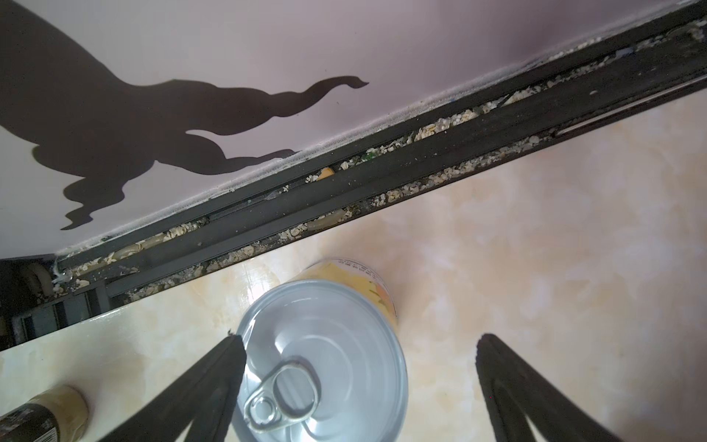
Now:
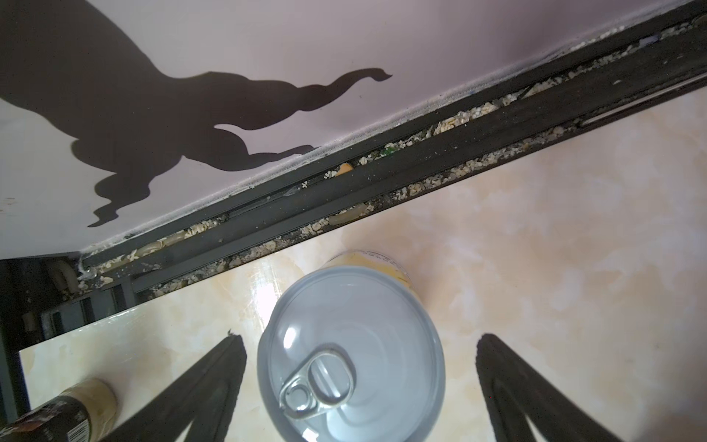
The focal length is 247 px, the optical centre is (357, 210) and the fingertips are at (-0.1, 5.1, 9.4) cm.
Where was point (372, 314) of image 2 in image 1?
[336, 327]
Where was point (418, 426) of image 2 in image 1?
[381, 439]
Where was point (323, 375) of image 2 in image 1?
[288, 388]
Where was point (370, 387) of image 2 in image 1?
[335, 400]
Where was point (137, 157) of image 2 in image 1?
[106, 162]
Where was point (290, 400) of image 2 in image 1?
[255, 412]
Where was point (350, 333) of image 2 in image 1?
[315, 346]
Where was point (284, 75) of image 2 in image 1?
[255, 83]
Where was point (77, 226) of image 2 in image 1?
[51, 229]
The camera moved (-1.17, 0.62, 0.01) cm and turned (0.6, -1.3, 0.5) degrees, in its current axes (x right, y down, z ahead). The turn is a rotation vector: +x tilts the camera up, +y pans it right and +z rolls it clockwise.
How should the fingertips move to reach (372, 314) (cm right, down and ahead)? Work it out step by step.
In image 1: (336, 327)
Lens distortion: small
Without the rotation = (336, 327) rotated by (-0.6, 1.3, -0.5) degrees = (343, 330)
Parallax in x = 343 - 372 = -29 px
Pixels from centre = 343 - 357 = -14 px
Depth = (focal length × move right - pixels from centre × move ahead) / parallax = (247 × (-1.17) - (-14) × 0.01) / (-29) = (-288.99 - (-0.14)) / (-29) = -288.85 / (-29) = 10.0 cm
Right of the camera ≈ 0.6 cm
Down from the camera ≈ 3.9 cm
Offset = (right, down, depth) - fingertips = (0.6, 3.9, 10.0) - (-0.1, 5.1, 9.4) = (0.7, -1.2, 0.6) cm
Between the fingers? maybe
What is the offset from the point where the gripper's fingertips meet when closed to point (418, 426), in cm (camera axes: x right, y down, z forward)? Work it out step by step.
In image 1: (381, 439)
Lens distortion: small
Without the rotation = (381, 439) rotated by (-0.6, 1.3, -0.5) degrees = (389, 444)
Parallax in x = 389 - 418 = -29 px
Pixels from centre = 389 - 357 = 32 px
Depth = (focal length × move right - pixels from centre × move ahead) / parallax = (247 × (-1.17) - 32 × 0.01) / (-29) = (-288.99 - 0.32) / (-29) = -289.31 / (-29) = 10.0 cm
Right of the camera ≈ 2.5 cm
Down from the camera ≈ 8.2 cm
Offset = (right, down, depth) - fingertips = (2.5, 8.2, 10.0) - (-0.1, 5.1, 9.4) = (2.6, 3.1, 0.6) cm
Between the fingers? no
